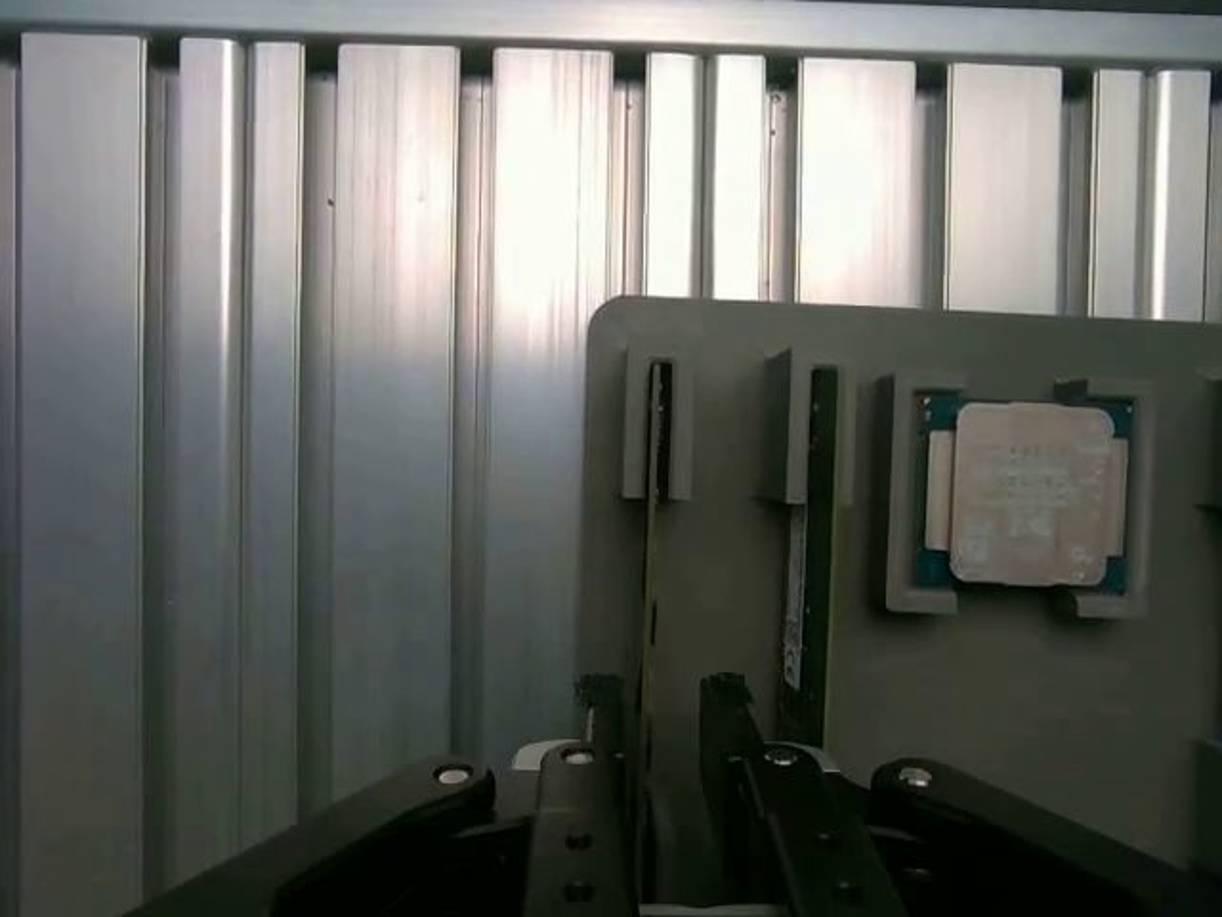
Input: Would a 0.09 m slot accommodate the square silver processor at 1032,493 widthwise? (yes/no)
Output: yes
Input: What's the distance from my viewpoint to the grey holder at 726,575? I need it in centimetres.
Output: Estimated at 18.8 cm.
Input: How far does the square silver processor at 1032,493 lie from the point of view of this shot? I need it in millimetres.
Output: 177 mm.
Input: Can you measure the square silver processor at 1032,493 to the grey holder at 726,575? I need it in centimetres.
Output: About 7.5 cm, straight-line.
